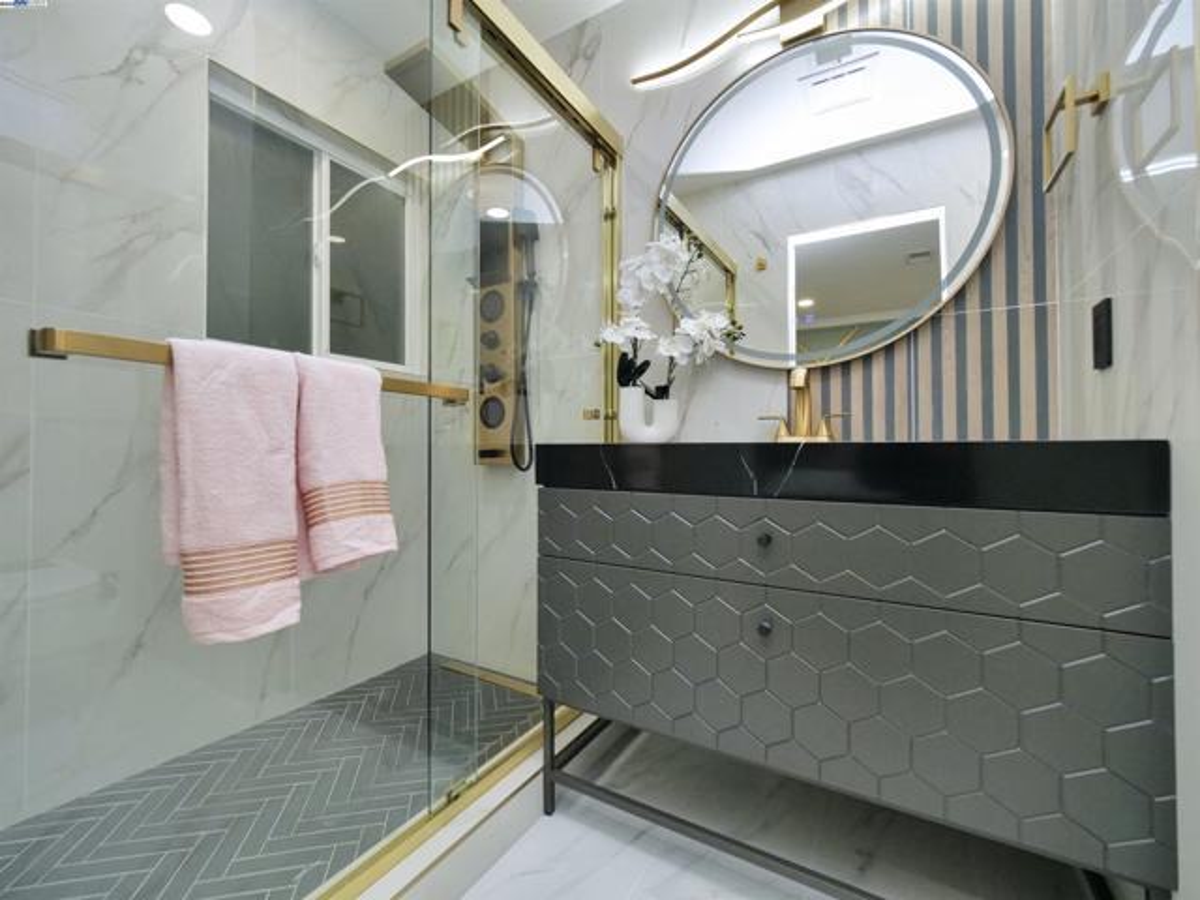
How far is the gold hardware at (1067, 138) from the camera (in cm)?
85.2
